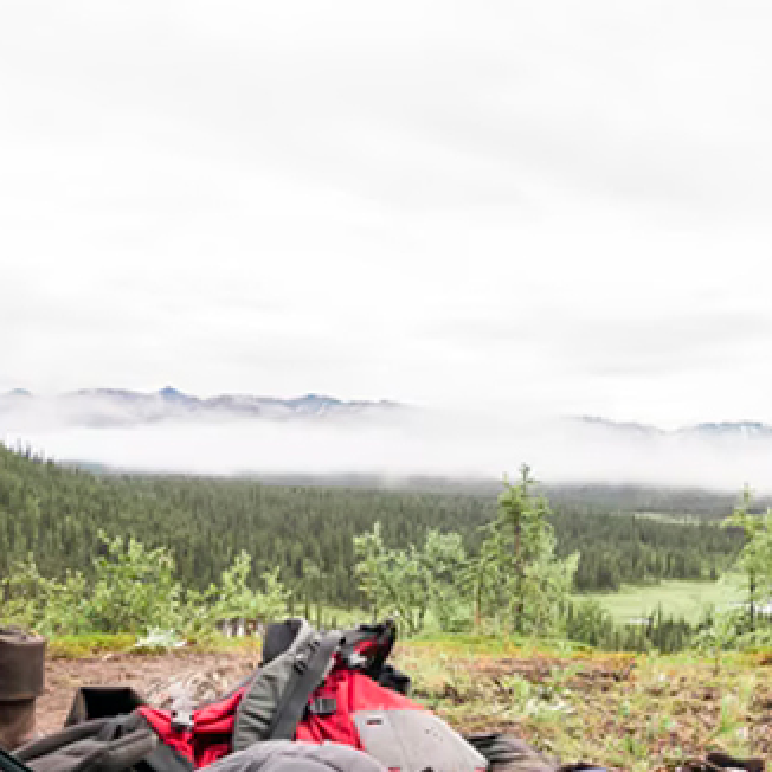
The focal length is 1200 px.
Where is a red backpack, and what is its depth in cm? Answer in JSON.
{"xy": [249, 716], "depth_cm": 173.9}
